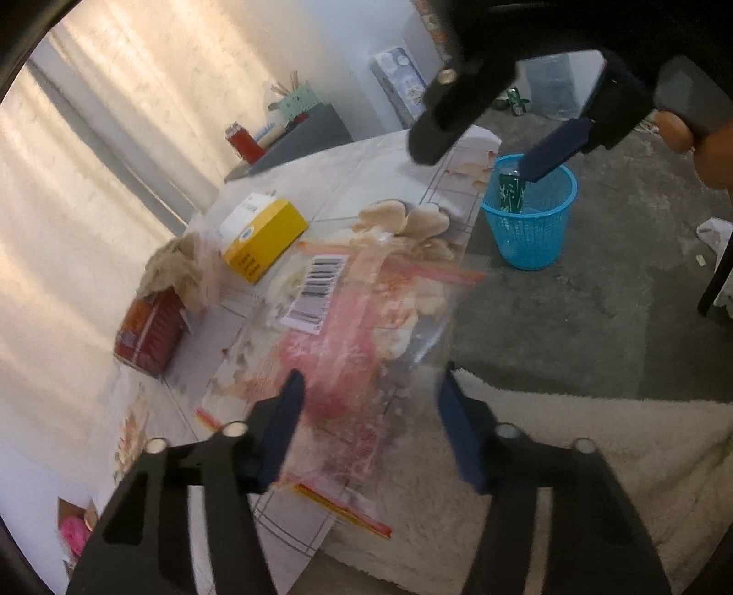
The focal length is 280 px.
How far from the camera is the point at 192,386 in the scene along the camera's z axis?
7.15 inches

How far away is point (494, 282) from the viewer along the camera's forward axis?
626mm

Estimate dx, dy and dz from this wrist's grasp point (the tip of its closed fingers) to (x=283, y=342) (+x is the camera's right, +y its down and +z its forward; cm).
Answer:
(-4.5, -1.6, 1.8)

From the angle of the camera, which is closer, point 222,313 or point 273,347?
point 273,347

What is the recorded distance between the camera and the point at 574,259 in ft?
1.764

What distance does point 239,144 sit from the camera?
0.857 m

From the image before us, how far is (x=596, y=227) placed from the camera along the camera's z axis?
535 mm

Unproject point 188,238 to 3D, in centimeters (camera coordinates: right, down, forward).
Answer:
(-16.7, -6.6, 22.1)

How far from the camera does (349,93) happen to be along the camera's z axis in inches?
41.96

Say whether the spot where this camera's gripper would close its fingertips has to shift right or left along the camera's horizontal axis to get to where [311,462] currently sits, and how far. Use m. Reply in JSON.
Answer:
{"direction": "left", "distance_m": 0.024}

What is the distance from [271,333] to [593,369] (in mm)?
572

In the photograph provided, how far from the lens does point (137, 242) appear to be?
77.1 cm

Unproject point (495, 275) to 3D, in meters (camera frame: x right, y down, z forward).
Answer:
(0.313, -0.080, 0.634)

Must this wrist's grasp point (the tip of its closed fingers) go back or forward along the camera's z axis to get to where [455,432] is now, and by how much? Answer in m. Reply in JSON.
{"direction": "back", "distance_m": 0.047}

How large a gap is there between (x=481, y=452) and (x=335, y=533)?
0.078m

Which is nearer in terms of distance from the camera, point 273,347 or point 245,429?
point 245,429

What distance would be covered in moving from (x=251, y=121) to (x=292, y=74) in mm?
311

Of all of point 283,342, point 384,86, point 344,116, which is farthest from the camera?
point 344,116

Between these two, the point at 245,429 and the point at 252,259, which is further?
the point at 252,259

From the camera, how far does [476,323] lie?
1.954ft

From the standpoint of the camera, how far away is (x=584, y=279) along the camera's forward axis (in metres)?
0.502

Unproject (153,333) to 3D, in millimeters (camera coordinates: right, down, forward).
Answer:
(-206, 25, 214)

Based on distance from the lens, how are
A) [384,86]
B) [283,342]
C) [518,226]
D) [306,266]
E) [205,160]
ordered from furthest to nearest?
[384,86] → [205,160] → [518,226] → [306,266] → [283,342]

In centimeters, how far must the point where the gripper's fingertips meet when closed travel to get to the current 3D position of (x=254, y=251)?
13.6

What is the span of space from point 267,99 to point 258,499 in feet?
5.088

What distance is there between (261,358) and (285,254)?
0.301 feet

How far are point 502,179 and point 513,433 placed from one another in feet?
2.205
